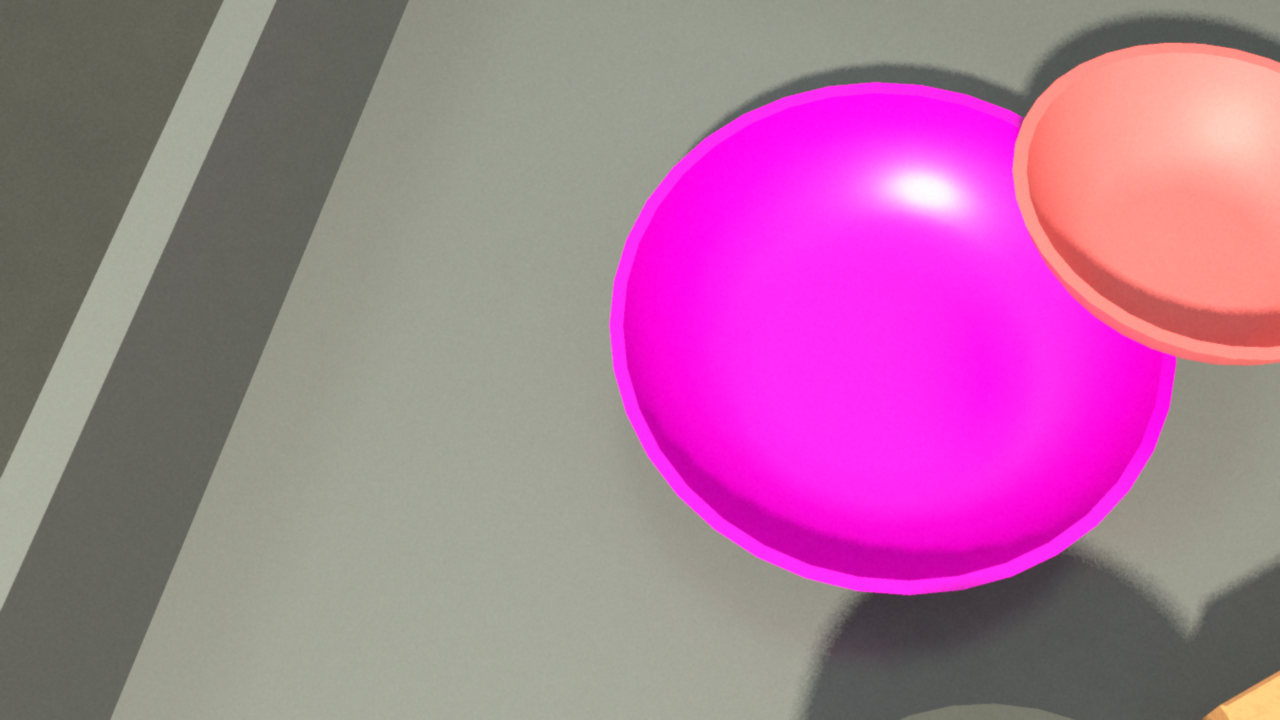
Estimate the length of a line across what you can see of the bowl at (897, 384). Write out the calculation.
True span ≈ 12.3 cm
Edges: (731, 122), (1017, 573)
Apparent span = √((1017 - 731)² + (573 - 122)²) = 534 px
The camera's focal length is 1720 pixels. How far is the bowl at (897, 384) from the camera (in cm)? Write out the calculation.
Depth = focal length · true span / apparent span = 1720 · 12.3 / 534 = 39.6 cm
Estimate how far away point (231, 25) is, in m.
0.364
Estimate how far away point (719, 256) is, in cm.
40.8
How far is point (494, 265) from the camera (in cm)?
42.0
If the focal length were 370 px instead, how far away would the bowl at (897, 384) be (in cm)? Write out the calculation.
Depth = focal length · true span / apparent span = 370 · 12.3 / 534 = 8.5 cm
